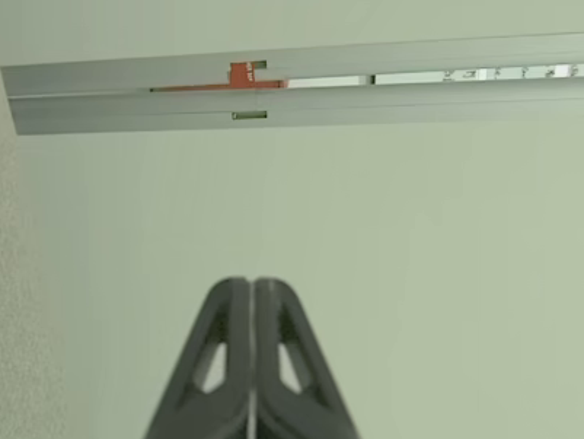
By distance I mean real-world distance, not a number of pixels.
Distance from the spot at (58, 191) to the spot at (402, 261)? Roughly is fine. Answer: 39 centimetres
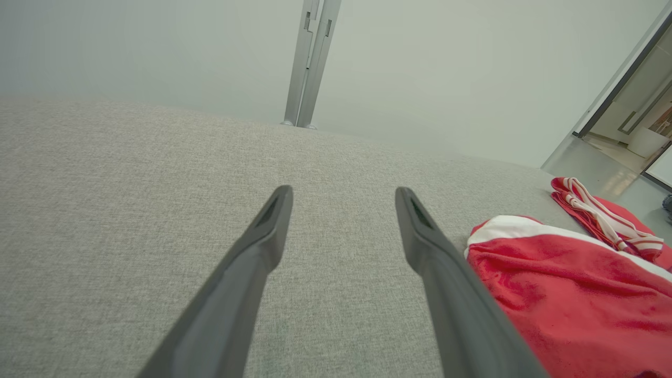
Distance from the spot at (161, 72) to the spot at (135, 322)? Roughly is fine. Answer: 62 centimetres
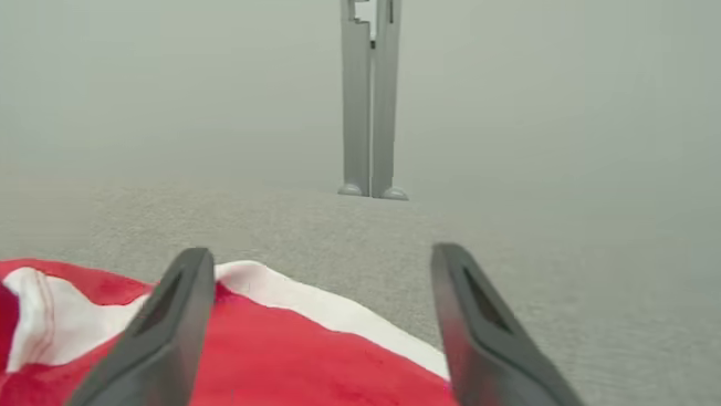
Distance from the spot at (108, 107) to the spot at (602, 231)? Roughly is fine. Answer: 77 centimetres
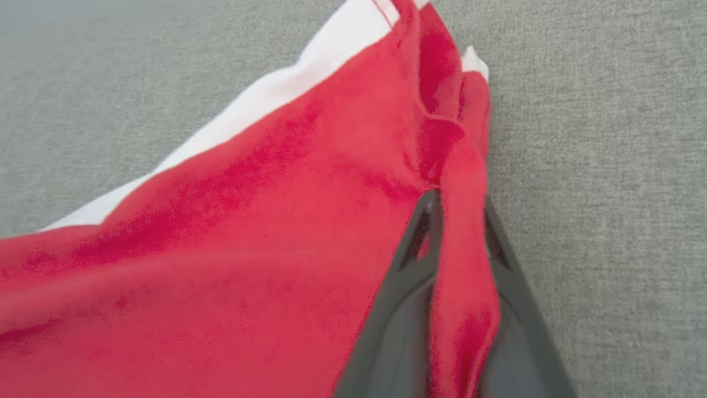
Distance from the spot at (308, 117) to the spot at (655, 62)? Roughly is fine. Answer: 12 centimetres
